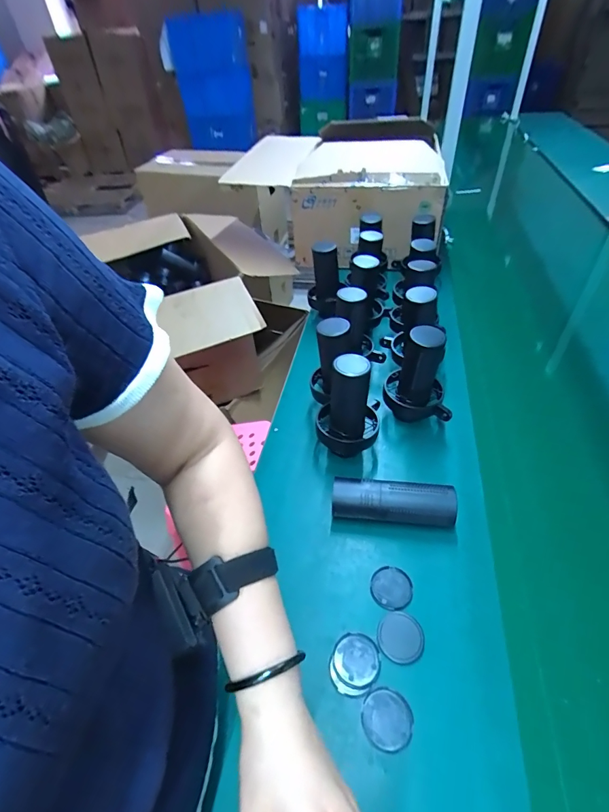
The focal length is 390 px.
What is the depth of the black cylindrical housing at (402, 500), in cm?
54.2
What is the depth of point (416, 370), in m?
0.594
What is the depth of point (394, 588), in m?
0.480
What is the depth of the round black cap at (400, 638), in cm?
44.2
